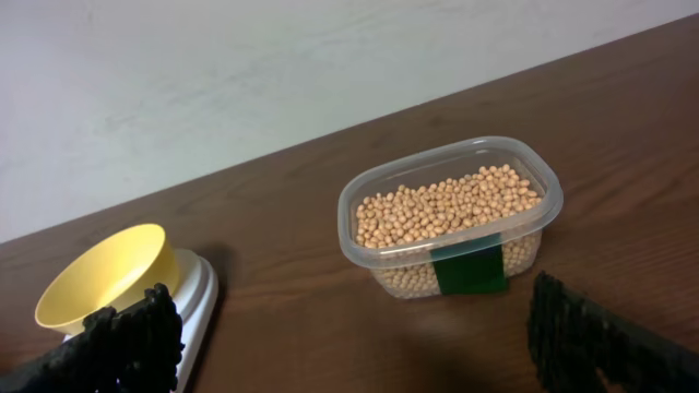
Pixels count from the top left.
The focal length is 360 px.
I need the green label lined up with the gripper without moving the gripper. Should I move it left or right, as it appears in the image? left
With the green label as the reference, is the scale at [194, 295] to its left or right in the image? left
